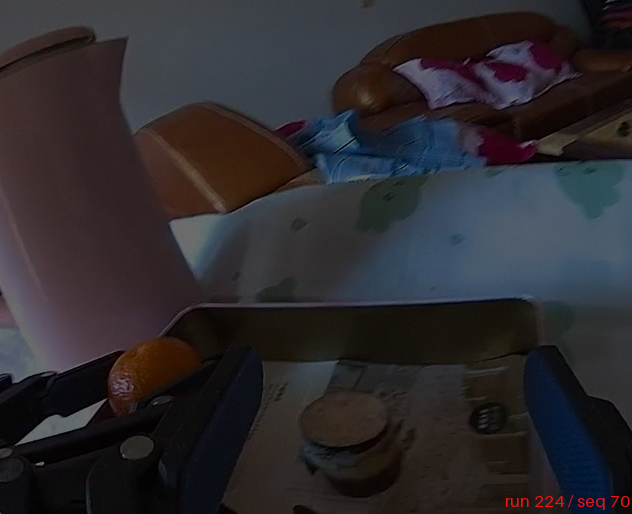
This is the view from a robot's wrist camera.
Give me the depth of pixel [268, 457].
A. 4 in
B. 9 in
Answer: B
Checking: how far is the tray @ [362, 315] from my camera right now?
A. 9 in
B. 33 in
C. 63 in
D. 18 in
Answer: A
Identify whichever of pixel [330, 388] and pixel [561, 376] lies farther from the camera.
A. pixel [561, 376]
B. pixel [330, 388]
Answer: B
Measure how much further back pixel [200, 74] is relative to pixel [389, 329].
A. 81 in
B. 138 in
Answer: A
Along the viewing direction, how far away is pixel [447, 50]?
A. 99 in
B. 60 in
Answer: A
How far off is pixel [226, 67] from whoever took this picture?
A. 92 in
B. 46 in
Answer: A
